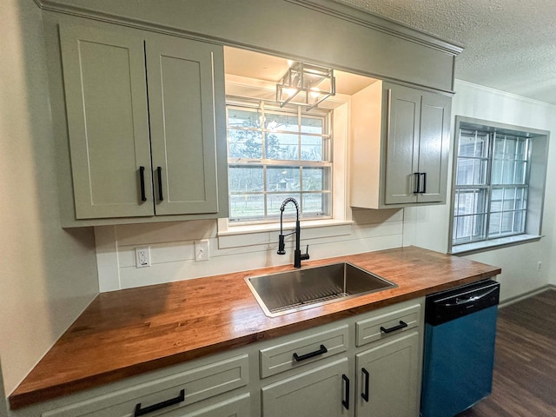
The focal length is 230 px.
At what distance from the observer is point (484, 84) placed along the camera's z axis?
2.52 m

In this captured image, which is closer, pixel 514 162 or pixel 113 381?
pixel 113 381

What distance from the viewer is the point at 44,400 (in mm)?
705

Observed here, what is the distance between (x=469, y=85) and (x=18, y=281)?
144 inches

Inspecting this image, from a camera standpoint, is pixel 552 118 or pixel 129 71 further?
pixel 552 118

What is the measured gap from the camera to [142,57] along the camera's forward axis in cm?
102

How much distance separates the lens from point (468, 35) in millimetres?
1666

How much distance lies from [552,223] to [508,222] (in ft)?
2.19

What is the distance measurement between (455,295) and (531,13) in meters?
1.79

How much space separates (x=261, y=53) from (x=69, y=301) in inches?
58.2

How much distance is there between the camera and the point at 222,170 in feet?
3.93

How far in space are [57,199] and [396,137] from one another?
192 centimetres

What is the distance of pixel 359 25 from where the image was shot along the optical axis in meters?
1.43

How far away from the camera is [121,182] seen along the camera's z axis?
1.03 meters

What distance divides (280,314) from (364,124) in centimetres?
144

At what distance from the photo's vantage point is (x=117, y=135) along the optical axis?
3.33ft

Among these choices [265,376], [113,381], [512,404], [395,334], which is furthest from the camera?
[512,404]

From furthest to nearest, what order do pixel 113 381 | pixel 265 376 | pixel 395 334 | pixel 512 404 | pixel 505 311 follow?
pixel 505 311 → pixel 512 404 → pixel 395 334 → pixel 265 376 → pixel 113 381

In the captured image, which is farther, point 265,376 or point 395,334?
point 395,334

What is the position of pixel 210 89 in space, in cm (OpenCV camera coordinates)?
(-33, -57, 113)

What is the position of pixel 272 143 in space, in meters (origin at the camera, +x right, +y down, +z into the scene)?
(-0.04, -0.50, 1.82)

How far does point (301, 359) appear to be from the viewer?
1.02m

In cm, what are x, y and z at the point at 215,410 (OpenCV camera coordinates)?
(-24, 77, 90)
